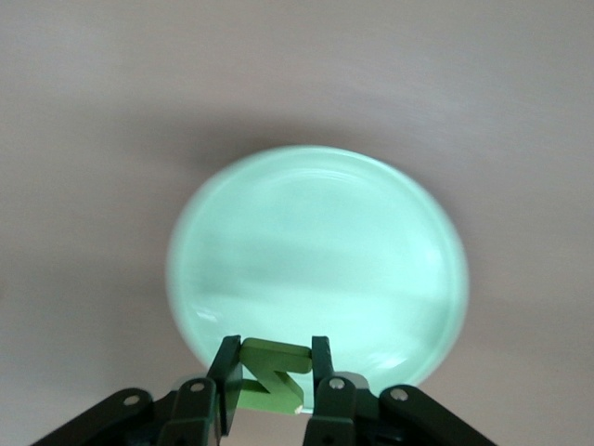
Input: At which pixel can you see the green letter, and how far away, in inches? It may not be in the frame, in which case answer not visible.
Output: [270, 373], 5.8 inches
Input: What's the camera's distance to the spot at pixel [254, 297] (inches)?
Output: 10.7
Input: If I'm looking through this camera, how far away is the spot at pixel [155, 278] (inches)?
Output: 11.1
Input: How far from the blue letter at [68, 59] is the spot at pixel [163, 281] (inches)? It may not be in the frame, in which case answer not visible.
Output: not visible
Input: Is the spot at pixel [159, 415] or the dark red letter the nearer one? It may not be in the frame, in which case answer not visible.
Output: not visible
